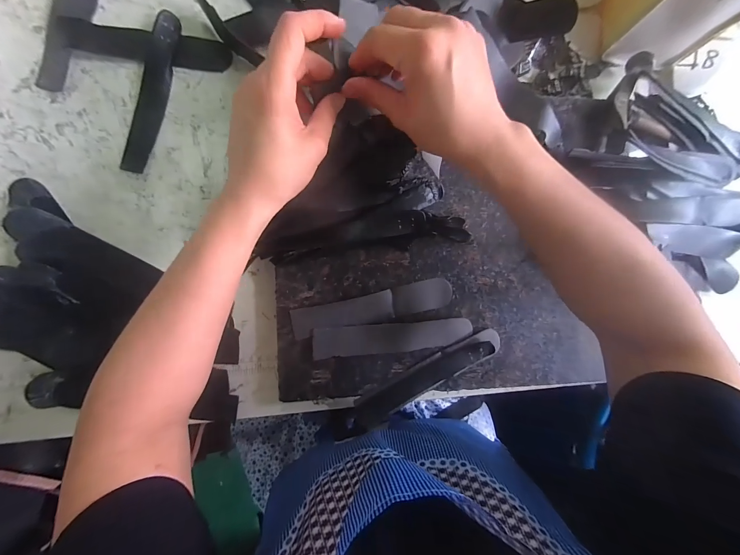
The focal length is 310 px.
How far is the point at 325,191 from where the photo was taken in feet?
1.033

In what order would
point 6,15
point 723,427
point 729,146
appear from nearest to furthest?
point 723,427 < point 6,15 < point 729,146

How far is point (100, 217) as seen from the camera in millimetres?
348

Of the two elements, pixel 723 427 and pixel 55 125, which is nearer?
pixel 723 427

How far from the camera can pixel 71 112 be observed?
344 mm

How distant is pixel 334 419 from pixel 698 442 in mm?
369

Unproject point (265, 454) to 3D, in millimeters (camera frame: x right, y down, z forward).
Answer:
(-169, 288, 508)

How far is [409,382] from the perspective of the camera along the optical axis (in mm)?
366

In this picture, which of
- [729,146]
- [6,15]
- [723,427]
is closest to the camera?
[723,427]

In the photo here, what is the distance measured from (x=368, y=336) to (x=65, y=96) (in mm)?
427

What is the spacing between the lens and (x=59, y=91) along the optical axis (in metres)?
0.340

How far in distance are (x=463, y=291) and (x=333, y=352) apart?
0.559ft

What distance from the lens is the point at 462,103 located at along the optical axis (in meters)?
0.217

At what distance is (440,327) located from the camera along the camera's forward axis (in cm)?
37.8

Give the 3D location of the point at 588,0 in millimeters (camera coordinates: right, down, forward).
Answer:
(287, -364, 410)

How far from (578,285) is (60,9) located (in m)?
0.592

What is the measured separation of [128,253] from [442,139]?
355mm

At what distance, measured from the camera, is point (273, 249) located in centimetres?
32.2

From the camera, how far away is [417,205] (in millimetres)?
339

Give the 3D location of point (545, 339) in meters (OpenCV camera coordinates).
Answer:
(0.220, 0.078, 0.391)

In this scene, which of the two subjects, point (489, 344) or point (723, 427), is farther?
point (489, 344)

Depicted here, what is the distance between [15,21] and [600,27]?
0.683 meters
